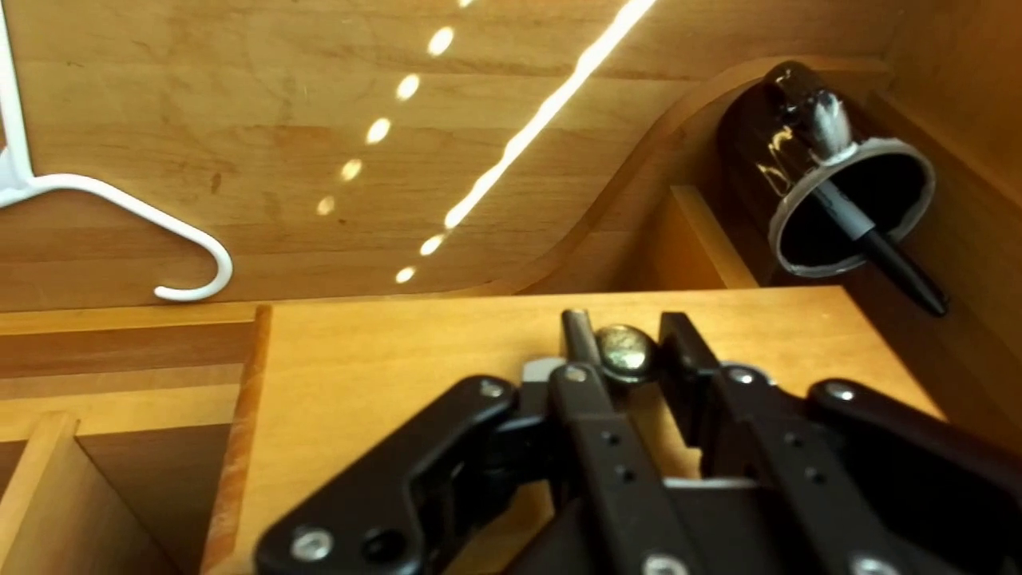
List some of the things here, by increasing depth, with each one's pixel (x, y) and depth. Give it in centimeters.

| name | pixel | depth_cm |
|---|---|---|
| brown ceramic mug | [774, 149] | 27.5 |
| black marker | [873, 243] | 28.6 |
| white plastic hanger | [18, 182] | 29.7 |

